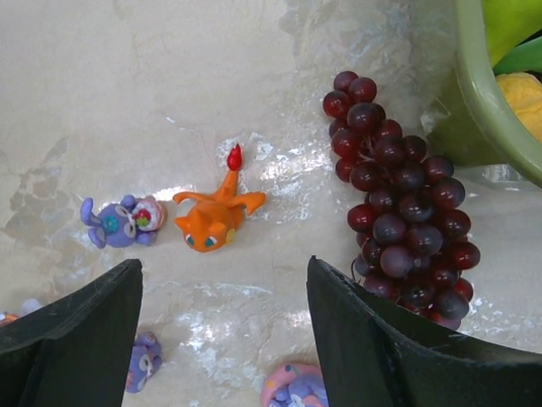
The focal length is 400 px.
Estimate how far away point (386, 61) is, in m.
0.310
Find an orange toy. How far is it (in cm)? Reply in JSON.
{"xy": [212, 221], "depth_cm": 28.6}
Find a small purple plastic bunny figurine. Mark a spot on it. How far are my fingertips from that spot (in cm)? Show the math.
Where the fingertips would meet: pixel (222, 267), depth ≈ 14.9 cm
Small purple plastic bunny figurine: pixel (145, 364), depth ≈ 32.4 cm
Forward = object depth - fingertip depth = 32.4 - 14.9 = 17.5 cm
Right of the fingertips ≈ -6.5 cm
Down from the fingertips ≈ 10.1 cm
Distance = √(forward² + right² + down²) = √(17.5² + (-6.5)² + 10.1²) = 21.2 cm
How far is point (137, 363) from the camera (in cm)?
31.9
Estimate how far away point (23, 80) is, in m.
0.388
